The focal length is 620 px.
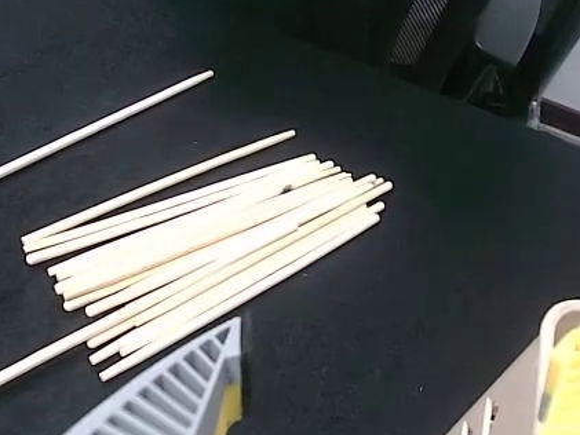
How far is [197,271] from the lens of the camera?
0.360 metres

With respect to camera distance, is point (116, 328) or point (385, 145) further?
point (385, 145)

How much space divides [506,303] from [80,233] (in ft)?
0.862

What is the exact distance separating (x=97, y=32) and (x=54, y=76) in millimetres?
69

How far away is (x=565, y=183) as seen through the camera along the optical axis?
488mm

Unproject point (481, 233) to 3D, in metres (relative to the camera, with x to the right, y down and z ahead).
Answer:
(0.133, 0.011, 0.430)

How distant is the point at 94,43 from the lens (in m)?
0.496

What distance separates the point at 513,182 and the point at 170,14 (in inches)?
12.62

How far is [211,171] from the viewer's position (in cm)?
42.3

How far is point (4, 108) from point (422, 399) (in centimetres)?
32.8

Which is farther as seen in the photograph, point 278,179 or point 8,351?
point 278,179

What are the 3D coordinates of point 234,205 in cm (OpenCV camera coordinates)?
(-3.6, -0.8, 40.3)

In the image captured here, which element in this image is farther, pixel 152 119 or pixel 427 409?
pixel 152 119

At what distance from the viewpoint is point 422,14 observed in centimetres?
65.6

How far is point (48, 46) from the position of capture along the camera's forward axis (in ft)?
1.582

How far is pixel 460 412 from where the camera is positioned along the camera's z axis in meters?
0.330

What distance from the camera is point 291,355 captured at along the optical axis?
0.335 m

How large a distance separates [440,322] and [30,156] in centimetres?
27.5

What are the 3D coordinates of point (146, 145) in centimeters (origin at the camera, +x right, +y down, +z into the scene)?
(-9.8, -4.9, 42.8)

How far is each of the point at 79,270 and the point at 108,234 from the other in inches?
1.20

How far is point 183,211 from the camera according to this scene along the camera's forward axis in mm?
392
